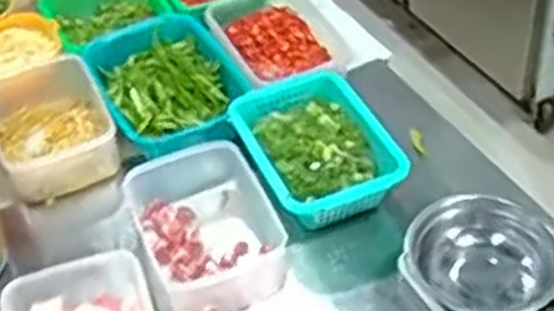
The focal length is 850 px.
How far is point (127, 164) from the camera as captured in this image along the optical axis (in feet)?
3.643

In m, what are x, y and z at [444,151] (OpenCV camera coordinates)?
(0.213, -0.005, 1.083)

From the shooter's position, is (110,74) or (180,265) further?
(110,74)

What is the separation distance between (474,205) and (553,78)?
1.229 m

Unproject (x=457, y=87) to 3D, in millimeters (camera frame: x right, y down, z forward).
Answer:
(485, -183, 2273)

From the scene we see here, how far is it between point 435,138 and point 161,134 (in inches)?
14.00

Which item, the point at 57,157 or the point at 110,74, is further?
the point at 110,74

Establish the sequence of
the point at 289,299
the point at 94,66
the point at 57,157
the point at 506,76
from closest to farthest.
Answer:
the point at 289,299 → the point at 57,157 → the point at 94,66 → the point at 506,76

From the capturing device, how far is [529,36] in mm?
2008

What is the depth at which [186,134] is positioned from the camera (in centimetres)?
109.3

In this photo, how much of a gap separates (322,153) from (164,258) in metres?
0.227

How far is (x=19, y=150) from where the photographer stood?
44.28 inches

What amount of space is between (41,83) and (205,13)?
0.253m

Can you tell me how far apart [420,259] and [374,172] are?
16.0 centimetres

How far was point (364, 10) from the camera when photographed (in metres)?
2.548

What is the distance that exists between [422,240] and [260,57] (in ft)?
1.499

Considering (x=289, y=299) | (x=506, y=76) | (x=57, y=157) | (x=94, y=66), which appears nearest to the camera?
(x=289, y=299)

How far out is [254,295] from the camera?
3.122 ft

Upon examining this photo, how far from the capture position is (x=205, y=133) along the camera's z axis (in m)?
1.091

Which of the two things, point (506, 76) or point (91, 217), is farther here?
point (506, 76)

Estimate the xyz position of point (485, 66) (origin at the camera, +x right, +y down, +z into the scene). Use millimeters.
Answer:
(537, -230, 2187)

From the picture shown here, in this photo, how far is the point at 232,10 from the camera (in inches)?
50.34

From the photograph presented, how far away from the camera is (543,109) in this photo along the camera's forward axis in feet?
6.940
